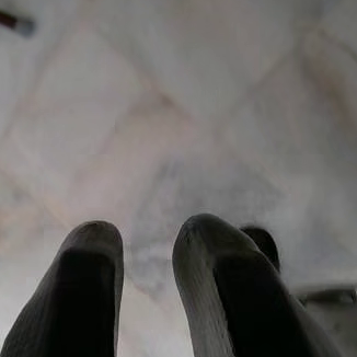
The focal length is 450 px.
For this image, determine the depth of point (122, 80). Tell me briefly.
Depth: 66.5 cm.
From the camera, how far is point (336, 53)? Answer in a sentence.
It's roughly 66.0 cm from the lens.
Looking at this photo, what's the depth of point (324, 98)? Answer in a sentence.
That's 65.8 cm.
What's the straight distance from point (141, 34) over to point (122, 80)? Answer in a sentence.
It comes to 7.3 cm.
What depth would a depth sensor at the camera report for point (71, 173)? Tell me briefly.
Maybe 66.6 cm.
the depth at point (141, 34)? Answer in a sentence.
Its depth is about 66.4 cm.
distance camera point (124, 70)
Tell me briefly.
Around 66.4 cm.
